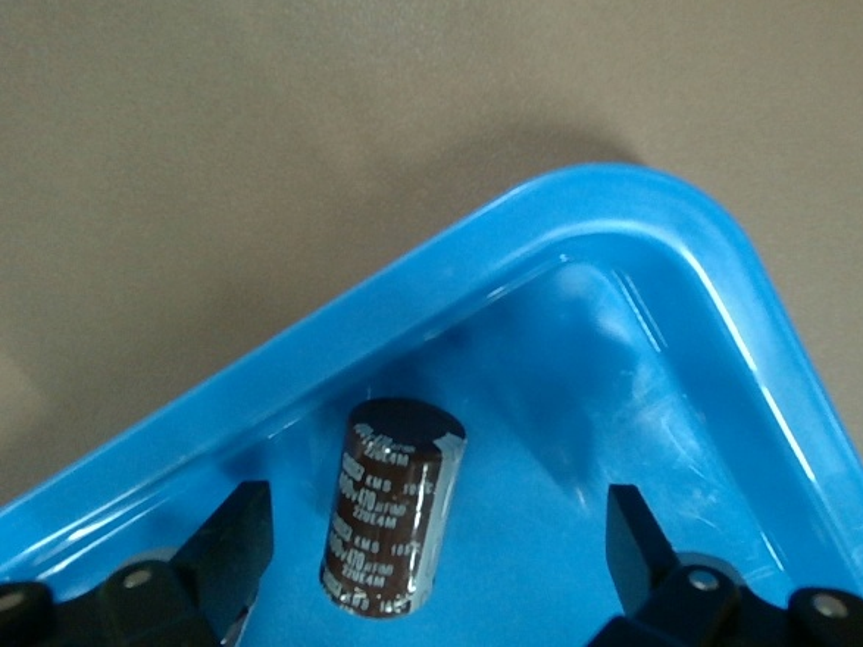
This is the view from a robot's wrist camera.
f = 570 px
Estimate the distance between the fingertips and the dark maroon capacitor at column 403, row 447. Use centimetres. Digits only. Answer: 4.8
